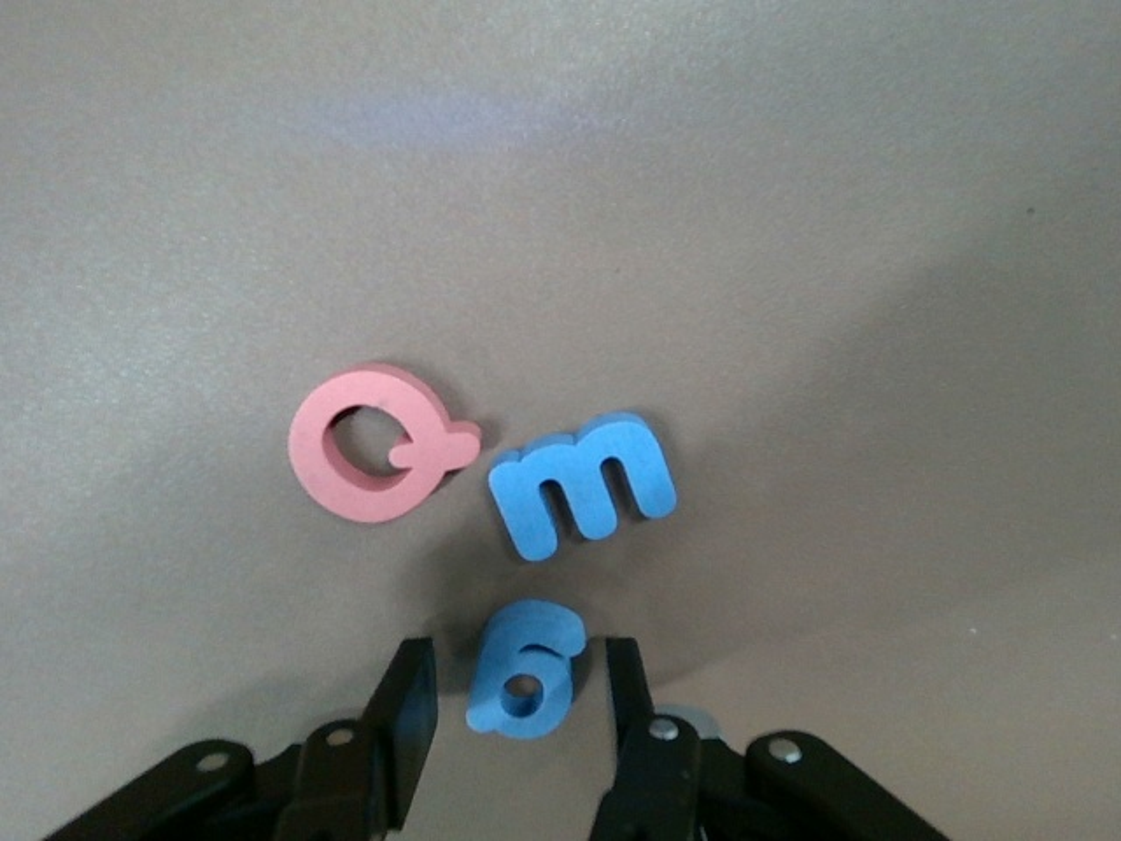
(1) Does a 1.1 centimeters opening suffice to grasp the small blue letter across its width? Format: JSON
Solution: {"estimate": false}
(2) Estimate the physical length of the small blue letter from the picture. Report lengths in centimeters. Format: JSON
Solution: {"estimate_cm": 3.4}
